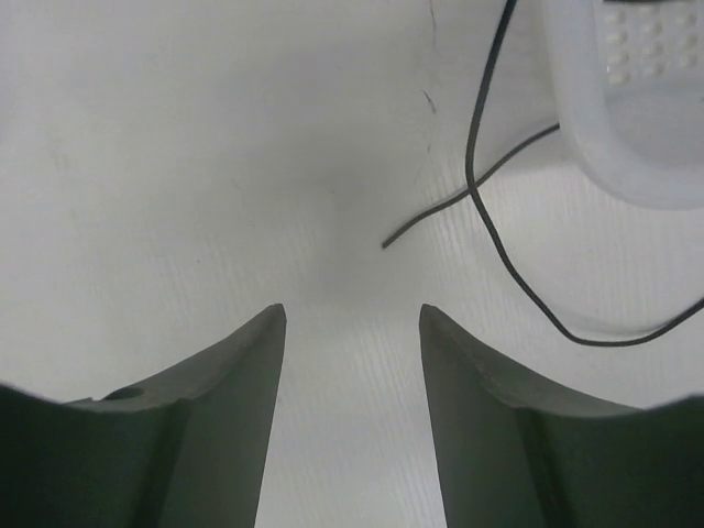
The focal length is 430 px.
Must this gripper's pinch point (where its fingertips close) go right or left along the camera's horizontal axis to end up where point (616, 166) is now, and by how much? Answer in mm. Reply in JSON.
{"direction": "right", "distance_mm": 86}

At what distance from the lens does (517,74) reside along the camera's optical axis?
0.226 m

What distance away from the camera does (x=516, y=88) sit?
0.745 feet

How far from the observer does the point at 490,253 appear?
0.810 ft

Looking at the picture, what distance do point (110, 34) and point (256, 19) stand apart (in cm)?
8.3

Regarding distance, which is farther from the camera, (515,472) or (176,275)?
(176,275)

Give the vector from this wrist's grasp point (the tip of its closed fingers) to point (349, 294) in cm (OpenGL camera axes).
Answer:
(-0.1, 0.3, -10.8)

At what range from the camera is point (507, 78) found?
0.226m

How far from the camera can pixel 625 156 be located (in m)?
0.138

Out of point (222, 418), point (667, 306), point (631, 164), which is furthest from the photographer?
point (667, 306)

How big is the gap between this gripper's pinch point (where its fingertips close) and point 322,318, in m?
0.115

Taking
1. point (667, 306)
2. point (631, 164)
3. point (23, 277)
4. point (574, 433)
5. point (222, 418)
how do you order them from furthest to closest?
point (23, 277) > point (667, 306) > point (631, 164) > point (222, 418) > point (574, 433)

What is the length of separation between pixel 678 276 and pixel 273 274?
0.767 feet

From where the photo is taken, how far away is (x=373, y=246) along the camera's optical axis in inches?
9.87

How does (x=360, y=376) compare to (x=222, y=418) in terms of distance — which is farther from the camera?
(x=360, y=376)

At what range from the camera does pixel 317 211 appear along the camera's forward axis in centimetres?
24.9

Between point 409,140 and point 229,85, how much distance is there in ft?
0.344

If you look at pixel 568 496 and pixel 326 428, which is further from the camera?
pixel 326 428

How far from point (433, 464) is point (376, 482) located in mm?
40

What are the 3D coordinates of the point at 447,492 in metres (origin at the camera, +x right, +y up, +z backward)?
(0.024, -0.058, -0.111)

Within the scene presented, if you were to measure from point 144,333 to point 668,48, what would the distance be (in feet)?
1.096

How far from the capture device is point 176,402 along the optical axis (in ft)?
0.228

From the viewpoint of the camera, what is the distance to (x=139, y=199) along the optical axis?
0.255 m

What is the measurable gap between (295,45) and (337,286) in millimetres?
136

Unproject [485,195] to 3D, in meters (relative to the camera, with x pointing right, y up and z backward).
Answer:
(0.074, 0.042, -0.240)

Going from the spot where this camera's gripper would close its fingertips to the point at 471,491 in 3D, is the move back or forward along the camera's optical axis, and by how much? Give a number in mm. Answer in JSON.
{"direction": "back", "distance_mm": 65}

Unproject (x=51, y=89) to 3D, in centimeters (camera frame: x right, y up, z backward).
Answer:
(-17.4, 10.4, -24.4)
